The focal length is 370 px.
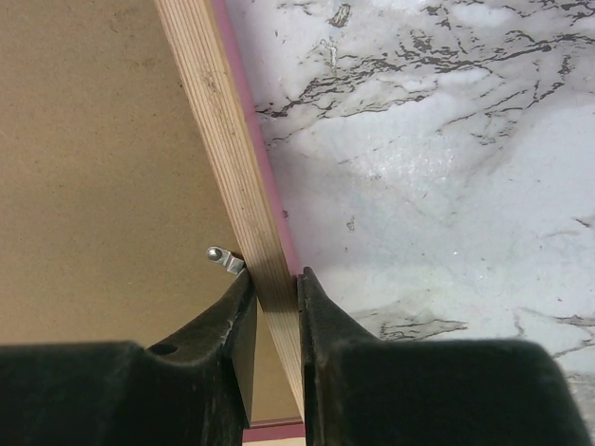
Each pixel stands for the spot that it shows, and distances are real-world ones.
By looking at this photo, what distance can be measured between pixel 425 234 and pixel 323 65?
0.253 ft

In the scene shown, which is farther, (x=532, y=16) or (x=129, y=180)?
(x=129, y=180)

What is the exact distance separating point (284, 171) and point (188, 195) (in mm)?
37

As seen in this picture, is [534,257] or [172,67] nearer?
[172,67]

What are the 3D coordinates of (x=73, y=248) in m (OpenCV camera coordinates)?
(-0.095, 0.011, 0.156)

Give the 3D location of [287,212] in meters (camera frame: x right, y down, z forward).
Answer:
(-0.004, -0.004, 0.149)

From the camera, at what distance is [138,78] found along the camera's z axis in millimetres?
124

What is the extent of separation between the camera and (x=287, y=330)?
15.1 cm

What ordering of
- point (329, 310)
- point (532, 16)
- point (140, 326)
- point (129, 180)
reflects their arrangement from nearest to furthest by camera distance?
point (329, 310) < point (532, 16) < point (129, 180) < point (140, 326)

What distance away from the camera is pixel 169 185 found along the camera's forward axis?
0.140 meters

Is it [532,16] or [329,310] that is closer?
[329,310]

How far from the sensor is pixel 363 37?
4.75 inches

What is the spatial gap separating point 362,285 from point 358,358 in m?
0.135

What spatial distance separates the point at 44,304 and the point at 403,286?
0.166 metres

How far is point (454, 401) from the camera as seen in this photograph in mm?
30

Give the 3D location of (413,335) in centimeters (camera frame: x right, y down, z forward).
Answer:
(5.5, 5.4, 17.6)

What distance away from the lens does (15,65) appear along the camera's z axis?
4.86 inches

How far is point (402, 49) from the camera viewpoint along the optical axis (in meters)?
0.122

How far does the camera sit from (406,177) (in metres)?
0.141

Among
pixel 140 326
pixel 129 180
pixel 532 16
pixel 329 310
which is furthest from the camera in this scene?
pixel 140 326

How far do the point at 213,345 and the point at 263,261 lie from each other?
65 mm

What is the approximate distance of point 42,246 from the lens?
156mm

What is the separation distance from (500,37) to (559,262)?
0.314 ft
